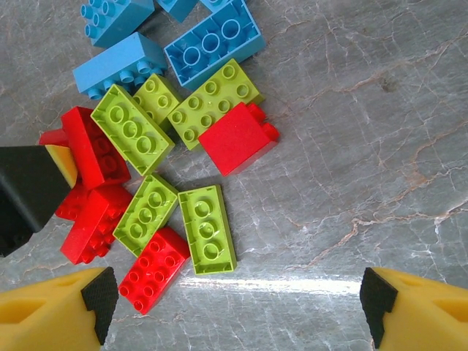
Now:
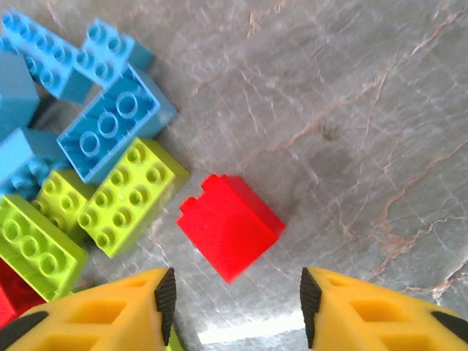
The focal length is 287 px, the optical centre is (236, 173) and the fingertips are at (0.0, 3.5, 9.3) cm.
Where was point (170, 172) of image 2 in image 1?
[256, 90]
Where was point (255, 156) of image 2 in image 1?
[322, 93]
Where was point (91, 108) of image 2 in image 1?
[199, 26]
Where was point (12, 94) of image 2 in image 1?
[138, 1]
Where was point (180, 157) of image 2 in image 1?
[259, 83]
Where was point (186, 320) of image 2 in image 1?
[236, 213]
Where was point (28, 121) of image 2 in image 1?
[136, 29]
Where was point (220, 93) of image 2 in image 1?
[305, 36]
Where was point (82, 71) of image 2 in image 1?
out of view
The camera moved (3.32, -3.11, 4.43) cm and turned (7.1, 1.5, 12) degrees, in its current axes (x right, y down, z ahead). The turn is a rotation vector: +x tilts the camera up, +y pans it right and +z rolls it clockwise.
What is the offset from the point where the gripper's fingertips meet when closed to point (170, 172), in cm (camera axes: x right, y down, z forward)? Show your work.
Match in image 1: (256, 90)
Lens distortion: small
Without the rotation = (256, 90) rotated by (-7.1, -1.5, -12) degrees = (235, 126)
Parallax in x = 235 - 170 = 65 px
Pixels from centre = 235 - 236 = -1 px
Depth = (focal length * move right - pixels from centre * move ahead) / parallax = (287 * 3.32 - (-1) * 4.43) / 65 = (952.84 - (-4.43)) / 65 = 957.27 / 65 = 14.7 cm
Right of the camera = (x - centre x) * depth / focal length = (170 - 236) * 14.7 / 287 = -3.4 cm
Down from the camera = (y - centre y) * depth / focal length = (172 - 173) * 14.7 / 287 = -0.1 cm
Offset = (right, down, depth) - fingertips = (-3.4, -0.1, 14.7) - (0.0, 3.5, 9.3) = (-3.4, -3.6, 5.4) cm
Between the fingers? no
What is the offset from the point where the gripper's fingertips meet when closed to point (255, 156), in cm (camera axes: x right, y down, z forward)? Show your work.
Match in image 1: (322, 93)
Lens distortion: small
Without the rotation = (322, 93) rotated by (-7.1, -1.5, -12) degrees = (297, 116)
Parallax in x = 297 - 255 = 42 px
Pixels from centre = 297 - 236 = 61 px
Depth = (focal length * move right - pixels from centre * move ahead) / parallax = (287 * 3.32 - 61 * 4.43) / 42 = (952.84 - 270.23) / 42 = 682.61 / 42 = 16.3 cm
Right of the camera = (x - centre x) * depth / focal length = (255 - 236) * 16.3 / 287 = 1.1 cm
Down from the camera = (y - centre y) * depth / focal length = (156 - 173) * 16.3 / 287 = -1.0 cm
Offset = (right, down, depth) - fingertips = (1.1, -1.0, 16.3) - (0.0, 3.5, 9.3) = (1.1, -4.5, 7.0) cm
Between the fingers? no
